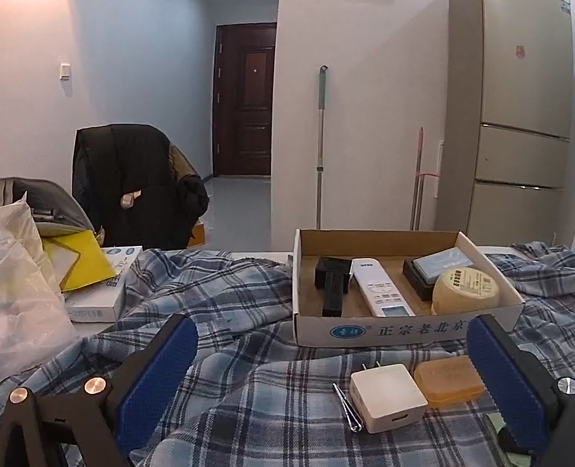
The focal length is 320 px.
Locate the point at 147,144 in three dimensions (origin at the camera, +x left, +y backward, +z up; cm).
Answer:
(63.2, -130.5, 38.2)

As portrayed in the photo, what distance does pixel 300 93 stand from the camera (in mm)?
1597

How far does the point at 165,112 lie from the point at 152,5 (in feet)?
3.598

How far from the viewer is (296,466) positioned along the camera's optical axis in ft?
0.565

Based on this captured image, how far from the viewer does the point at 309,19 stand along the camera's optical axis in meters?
1.449

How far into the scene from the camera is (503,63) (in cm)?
98.5

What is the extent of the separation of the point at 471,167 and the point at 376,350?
4.189 feet

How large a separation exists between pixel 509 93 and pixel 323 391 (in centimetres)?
138.8

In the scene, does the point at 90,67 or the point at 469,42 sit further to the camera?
the point at 90,67

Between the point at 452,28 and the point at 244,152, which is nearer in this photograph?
the point at 452,28

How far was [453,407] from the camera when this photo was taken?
206mm

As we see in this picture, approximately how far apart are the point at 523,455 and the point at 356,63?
1.741 meters

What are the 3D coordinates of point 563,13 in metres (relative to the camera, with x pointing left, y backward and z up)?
(-1.227, -0.805, 1.030)

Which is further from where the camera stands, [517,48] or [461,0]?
[461,0]

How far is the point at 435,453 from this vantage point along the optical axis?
16.7 centimetres

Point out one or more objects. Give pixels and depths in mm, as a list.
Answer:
- charger [387, 397]: 199 mm

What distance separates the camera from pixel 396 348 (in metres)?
0.282

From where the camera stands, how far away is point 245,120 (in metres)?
4.168
